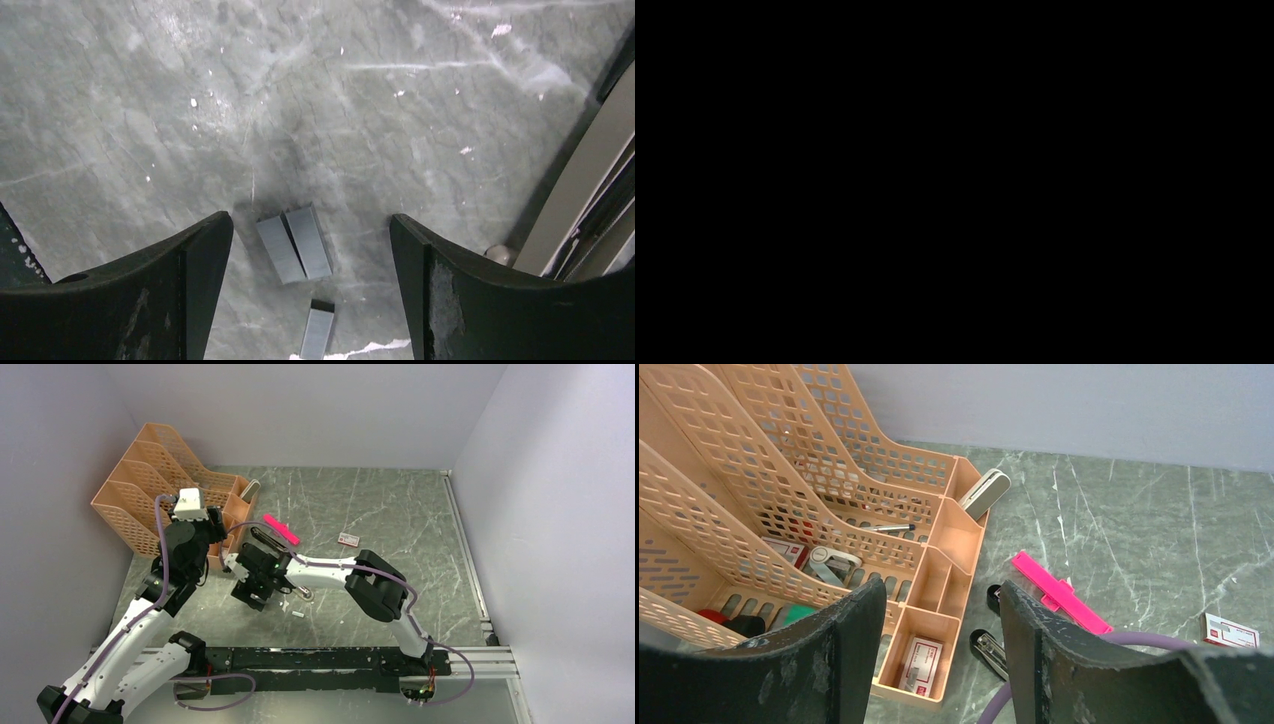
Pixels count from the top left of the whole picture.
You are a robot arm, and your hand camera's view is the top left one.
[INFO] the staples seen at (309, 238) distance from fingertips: 9 millimetres
